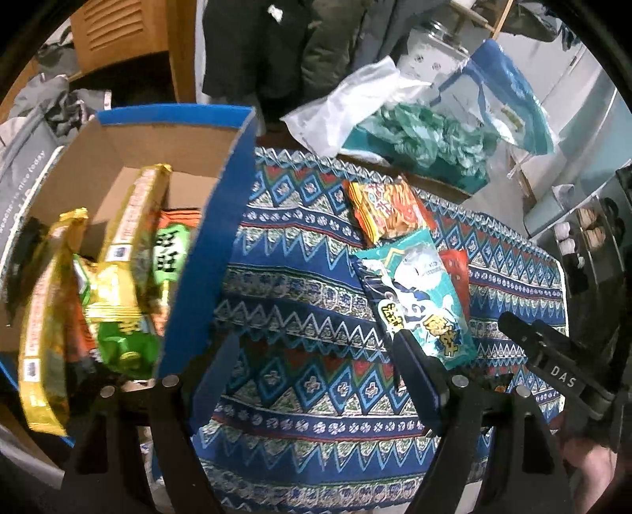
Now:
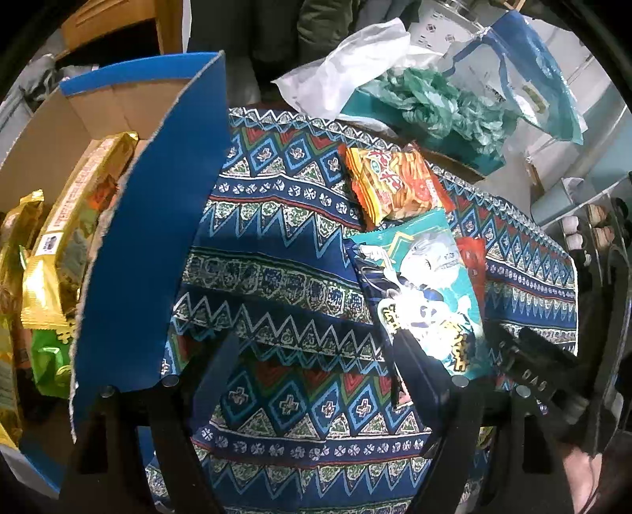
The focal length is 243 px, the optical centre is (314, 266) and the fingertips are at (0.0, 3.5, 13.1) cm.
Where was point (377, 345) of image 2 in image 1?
[380, 337]
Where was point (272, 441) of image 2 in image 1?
[298, 417]
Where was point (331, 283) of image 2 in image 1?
[342, 289]
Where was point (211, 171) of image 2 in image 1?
[242, 202]
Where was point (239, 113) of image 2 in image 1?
[260, 153]
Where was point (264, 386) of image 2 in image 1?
[292, 369]
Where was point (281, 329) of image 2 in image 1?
[305, 323]
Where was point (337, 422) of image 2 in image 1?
[350, 402]
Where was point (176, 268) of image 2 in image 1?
[216, 280]
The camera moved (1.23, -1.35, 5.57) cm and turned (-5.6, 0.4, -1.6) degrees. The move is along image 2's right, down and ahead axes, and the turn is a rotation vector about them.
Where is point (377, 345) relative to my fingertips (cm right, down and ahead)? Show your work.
Match in image 1: (380, 337)
Lens distortion: small
With the camera's turn undone = (380, 337) rotated by (5.6, -0.4, 1.6) degrees = (375, 313)
Shift in y = 313 - 345 = -32 px
Pixels from centre = 313 - 266 = 47 px
Depth = (focal length · move down - pixels from centre · move ahead) / shift = (243 · (-1.35) - 47 · 5.57) / (-32) = (-328.05 - 261.79) / (-32) = -589.84 / (-32) = 18.4 cm
Right of the camera ≈ 5.1 cm
Down from the camera ≈ 6.3 cm
Offset = (right, down, depth) - fingertips = (5.1, 6.3, 18.4) - (0.0, 3.5, 13.1) = (5.1, 2.8, 5.3) cm
Between the fingers? no
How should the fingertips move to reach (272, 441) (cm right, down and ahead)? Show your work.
Match in image 1: (298, 417)
Lens distortion: too large to triangulate
Depth ≈ 14.3 cm
Right of the camera ≈ -3.1 cm
Down from the camera ≈ 12.9 cm
Offset = (right, down, depth) - fingertips = (-3.1, 12.9, 14.3) - (0.0, 3.5, 13.1) = (-3.1, 9.4, 1.2) cm
Between the fingers? no
